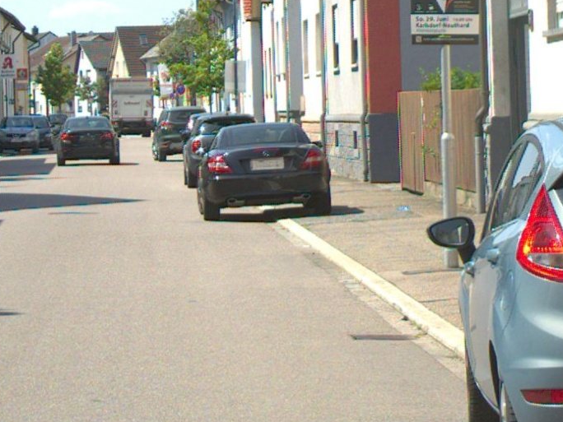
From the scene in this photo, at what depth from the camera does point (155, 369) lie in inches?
657

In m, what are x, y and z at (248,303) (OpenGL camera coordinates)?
(-0.26, -0.73, -22.46)

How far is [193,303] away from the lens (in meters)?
22.6

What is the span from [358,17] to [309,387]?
43736mm

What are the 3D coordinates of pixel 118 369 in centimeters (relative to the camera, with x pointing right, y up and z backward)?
(-95, -93, -1655)

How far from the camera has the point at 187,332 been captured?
63.6 feet

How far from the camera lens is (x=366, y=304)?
22.0 meters

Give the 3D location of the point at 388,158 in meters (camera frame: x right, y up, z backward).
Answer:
(1.98, 0.97, -51.96)

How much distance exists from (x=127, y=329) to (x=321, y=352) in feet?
7.36

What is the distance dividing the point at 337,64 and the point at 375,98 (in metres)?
9.97

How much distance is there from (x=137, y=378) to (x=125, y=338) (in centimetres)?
299

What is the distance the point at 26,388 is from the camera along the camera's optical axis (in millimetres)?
15408

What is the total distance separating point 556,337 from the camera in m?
10.2

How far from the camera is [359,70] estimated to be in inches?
2338

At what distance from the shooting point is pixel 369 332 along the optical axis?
19631 mm

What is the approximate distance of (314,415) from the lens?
14091 mm
